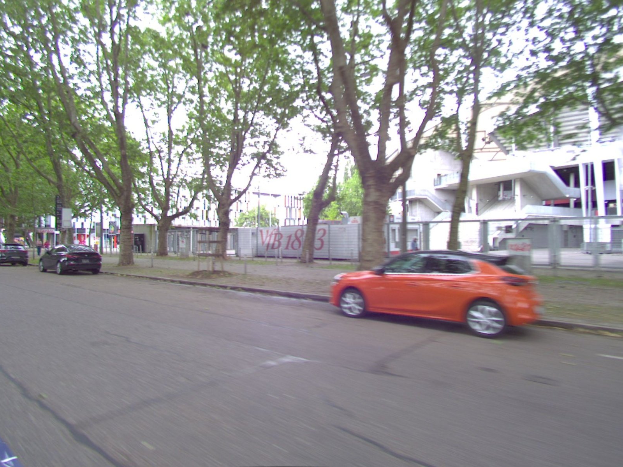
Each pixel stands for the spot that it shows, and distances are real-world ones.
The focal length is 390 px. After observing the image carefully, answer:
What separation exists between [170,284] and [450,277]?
424 inches

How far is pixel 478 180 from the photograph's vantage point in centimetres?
6026

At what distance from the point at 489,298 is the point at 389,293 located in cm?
172

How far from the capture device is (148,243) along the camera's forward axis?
43819 millimetres

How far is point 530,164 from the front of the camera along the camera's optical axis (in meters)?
53.0

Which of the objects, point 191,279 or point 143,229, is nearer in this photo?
point 191,279

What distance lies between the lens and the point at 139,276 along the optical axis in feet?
56.1

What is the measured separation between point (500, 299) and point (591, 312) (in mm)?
3120

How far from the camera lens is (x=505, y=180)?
59263 millimetres

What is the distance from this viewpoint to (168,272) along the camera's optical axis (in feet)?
61.3

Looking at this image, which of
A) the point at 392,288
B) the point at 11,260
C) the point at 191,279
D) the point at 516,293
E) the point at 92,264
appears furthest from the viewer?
the point at 11,260

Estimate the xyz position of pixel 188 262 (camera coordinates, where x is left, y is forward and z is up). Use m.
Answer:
(8.55, 26.33, -1.95)

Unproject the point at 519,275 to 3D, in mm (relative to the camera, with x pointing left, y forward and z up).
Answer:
(-3393, 6625, -673)

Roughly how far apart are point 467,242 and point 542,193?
642 inches

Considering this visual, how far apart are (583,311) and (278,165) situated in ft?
78.4

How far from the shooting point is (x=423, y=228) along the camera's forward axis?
24493 mm

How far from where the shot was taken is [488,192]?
6487cm

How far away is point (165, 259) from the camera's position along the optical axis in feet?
96.1

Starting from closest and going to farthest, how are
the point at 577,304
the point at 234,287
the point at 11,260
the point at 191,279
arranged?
1. the point at 577,304
2. the point at 234,287
3. the point at 191,279
4. the point at 11,260

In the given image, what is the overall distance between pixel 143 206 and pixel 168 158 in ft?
14.4

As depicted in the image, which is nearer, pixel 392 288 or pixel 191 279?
pixel 392 288

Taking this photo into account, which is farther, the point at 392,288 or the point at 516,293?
the point at 392,288

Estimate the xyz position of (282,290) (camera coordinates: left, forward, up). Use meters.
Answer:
(0.89, 11.85, -1.71)
